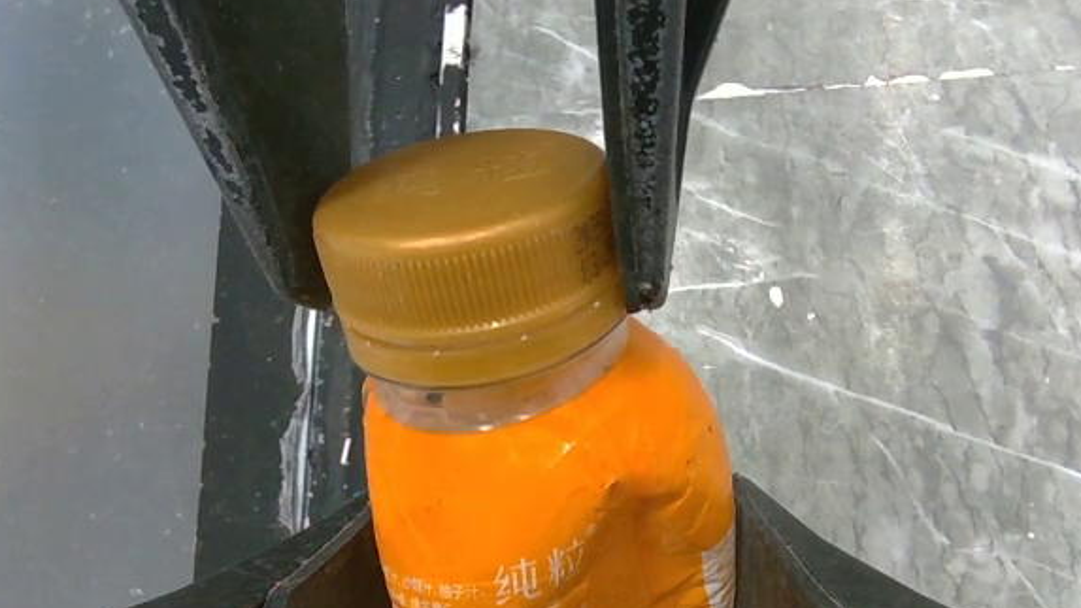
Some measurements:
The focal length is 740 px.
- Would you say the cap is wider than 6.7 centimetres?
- No
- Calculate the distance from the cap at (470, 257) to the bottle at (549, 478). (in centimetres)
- 2.9 centimetres
